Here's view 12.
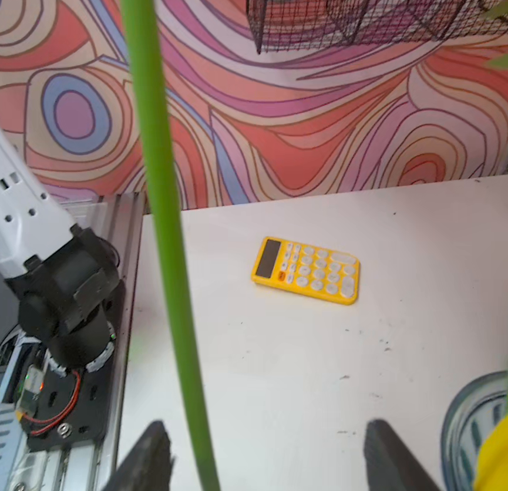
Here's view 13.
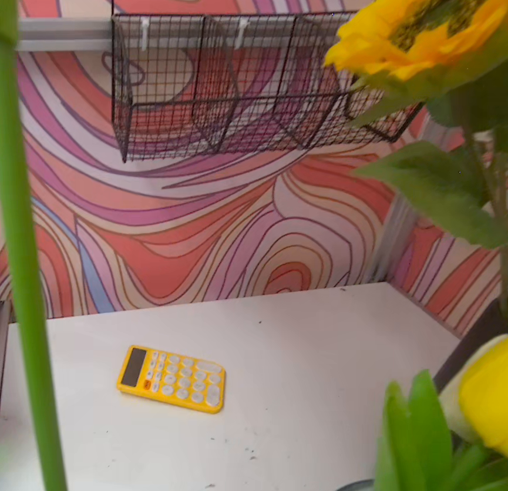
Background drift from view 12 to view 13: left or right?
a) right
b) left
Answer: b
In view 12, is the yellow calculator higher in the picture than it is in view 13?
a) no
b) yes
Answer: b
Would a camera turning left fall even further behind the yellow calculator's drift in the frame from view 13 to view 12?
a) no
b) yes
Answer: b
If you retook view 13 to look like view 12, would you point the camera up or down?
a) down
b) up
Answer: a
